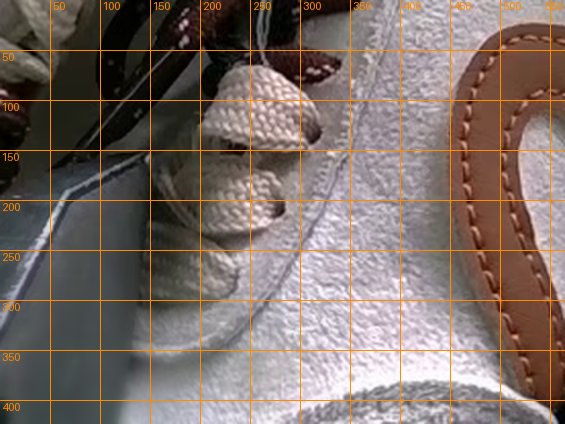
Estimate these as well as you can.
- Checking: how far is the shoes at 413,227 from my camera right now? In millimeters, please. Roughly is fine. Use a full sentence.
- The range from the camera to the shoes at 413,227 is 95 mm.
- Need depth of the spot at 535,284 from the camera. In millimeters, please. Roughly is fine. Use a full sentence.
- The spot at 535,284 has a depth from the camera of 96 mm.
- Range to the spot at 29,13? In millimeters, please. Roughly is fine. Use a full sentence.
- The camera sees the spot at 29,13 at a depth of 93 mm.
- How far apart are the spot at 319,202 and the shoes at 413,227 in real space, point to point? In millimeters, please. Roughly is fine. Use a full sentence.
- The spot at 319,202 and the shoes at 413,227 sit about 12 mm from each other.
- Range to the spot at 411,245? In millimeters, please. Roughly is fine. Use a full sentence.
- The camera sees the spot at 411,245 at a depth of 95 mm.
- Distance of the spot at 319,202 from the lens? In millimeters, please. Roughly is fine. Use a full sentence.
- The spot at 319,202 sits 97 mm from the camera.
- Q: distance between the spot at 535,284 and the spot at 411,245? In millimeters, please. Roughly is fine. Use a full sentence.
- As the crow flies, the spot at 535,284 to the spot at 411,245 is 16 mm.
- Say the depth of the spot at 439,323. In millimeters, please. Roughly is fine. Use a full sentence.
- Measured from the camera, the spot at 439,323 is 93 mm away.
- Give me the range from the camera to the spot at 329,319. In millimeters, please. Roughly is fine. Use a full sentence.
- The picture puts the spot at 329,319 at a depth of 94 mm.
